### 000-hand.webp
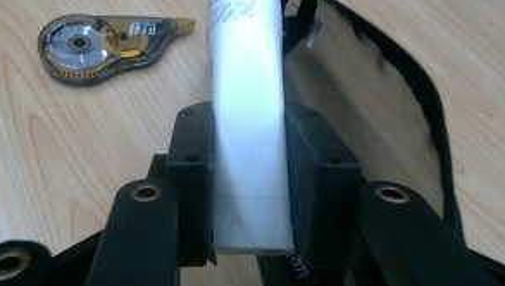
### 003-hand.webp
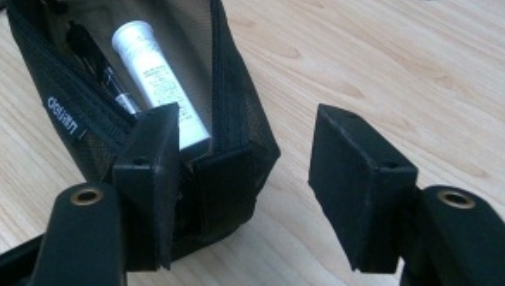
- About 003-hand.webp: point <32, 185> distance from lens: 17 centimetres
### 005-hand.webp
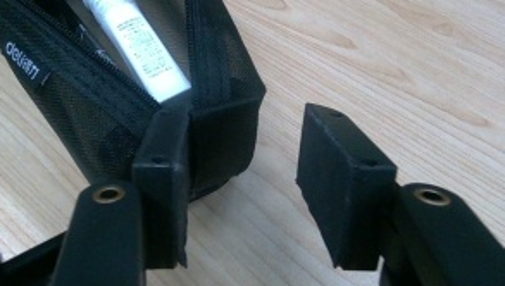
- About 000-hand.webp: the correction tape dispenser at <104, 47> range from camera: 22 centimetres
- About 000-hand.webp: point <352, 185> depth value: 8 centimetres
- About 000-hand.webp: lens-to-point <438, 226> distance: 7 centimetres
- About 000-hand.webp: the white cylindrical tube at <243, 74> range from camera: 11 centimetres
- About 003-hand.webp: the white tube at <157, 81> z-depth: 20 centimetres
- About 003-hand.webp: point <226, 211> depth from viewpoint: 12 centimetres
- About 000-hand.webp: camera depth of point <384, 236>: 6 centimetres
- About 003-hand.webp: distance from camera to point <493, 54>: 31 centimetres
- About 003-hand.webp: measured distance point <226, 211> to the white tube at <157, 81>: 10 centimetres
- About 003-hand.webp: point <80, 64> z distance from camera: 21 centimetres
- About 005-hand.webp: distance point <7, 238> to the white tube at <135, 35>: 11 centimetres
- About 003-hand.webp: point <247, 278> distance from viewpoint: 18 centimetres
